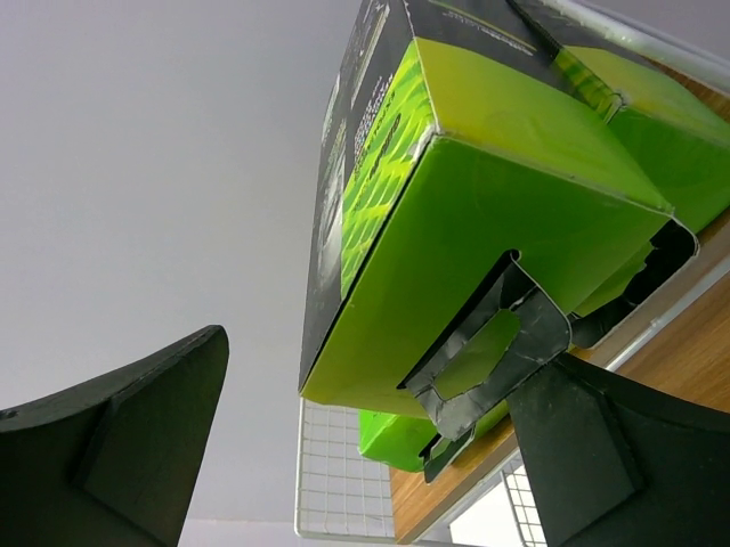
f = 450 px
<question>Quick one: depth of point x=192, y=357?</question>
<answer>I'd estimate 0.121 m.</answer>
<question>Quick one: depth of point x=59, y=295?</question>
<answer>I'd estimate 0.448 m.</answer>
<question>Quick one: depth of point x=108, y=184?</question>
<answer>I'd estimate 0.380 m.</answer>
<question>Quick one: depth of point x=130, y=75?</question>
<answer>I'd estimate 0.330 m.</answer>
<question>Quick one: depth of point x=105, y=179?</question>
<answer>I'd estimate 0.377 m.</answer>
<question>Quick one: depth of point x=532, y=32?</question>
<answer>I'd estimate 0.155 m.</answer>
